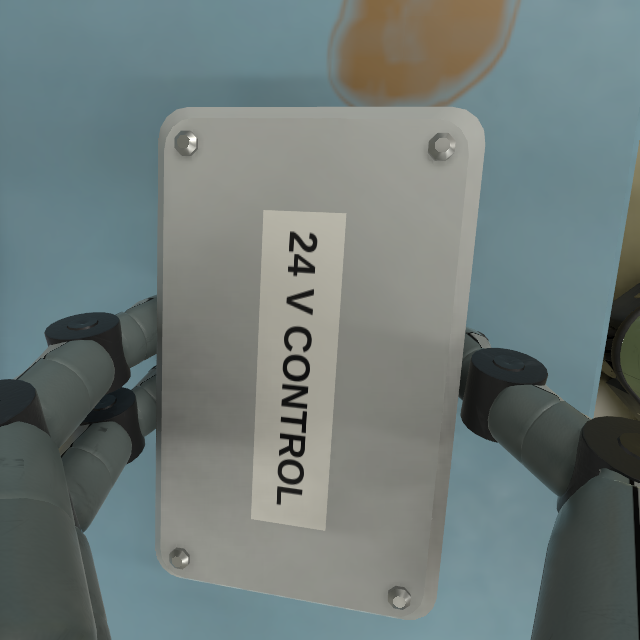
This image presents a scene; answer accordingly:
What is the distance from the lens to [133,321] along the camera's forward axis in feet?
0.344

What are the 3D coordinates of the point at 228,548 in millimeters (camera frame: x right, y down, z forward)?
(-25, 62, 110)

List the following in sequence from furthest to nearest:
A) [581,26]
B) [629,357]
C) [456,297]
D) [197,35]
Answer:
[629,357]
[197,35]
[581,26]
[456,297]

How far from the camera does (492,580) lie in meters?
0.196

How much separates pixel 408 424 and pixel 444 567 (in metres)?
0.146

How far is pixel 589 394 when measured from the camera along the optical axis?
17.9 cm

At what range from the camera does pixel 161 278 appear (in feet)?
0.343

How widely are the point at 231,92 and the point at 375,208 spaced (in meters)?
0.138

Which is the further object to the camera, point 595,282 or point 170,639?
point 170,639

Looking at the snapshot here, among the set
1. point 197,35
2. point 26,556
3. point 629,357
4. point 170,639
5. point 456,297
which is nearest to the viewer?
point 26,556

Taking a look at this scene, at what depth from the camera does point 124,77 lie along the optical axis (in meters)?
0.199

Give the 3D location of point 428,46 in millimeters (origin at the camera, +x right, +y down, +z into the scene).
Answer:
(47, -117, 173)

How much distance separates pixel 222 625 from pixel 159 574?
4.5cm

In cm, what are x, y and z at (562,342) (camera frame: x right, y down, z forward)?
(10.7, 1.0, 17.8)

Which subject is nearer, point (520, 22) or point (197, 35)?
point (520, 22)

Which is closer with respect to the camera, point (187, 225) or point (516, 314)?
point (187, 225)

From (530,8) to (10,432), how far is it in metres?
0.223

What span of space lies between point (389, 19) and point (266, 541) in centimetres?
20.5

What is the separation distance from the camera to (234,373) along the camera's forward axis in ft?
0.339

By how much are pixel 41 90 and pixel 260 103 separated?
0.386 feet

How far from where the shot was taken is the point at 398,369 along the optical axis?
0.317 ft

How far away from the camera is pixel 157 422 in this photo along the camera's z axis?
11.2cm

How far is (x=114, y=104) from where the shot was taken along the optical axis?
0.201 m
